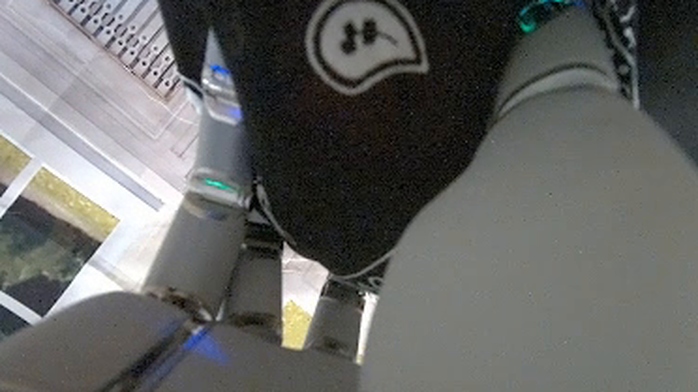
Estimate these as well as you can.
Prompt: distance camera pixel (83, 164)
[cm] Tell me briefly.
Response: Measured from the camera, pixel (83, 164) is 45.7 cm away.

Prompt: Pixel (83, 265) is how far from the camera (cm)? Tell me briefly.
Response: The picture puts pixel (83, 265) at a depth of 45.9 cm.

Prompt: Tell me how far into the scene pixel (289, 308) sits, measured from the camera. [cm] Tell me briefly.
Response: Pixel (289, 308) has a depth from the camera of 50.0 cm.

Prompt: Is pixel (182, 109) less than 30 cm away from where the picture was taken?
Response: No.

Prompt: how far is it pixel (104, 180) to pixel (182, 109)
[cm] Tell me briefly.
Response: The distance separating pixel (104, 180) and pixel (182, 109) is roughly 10.7 cm.

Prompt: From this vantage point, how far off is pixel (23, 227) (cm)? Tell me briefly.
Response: Pixel (23, 227) lies at roughly 44.4 cm from the camera.

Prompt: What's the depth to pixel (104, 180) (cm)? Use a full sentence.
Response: Seen from the camera, pixel (104, 180) lies at a depth of 46.2 cm.

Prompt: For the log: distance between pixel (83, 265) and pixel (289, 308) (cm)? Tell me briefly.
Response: distance from pixel (83, 265) to pixel (289, 308) is roughly 22.1 cm

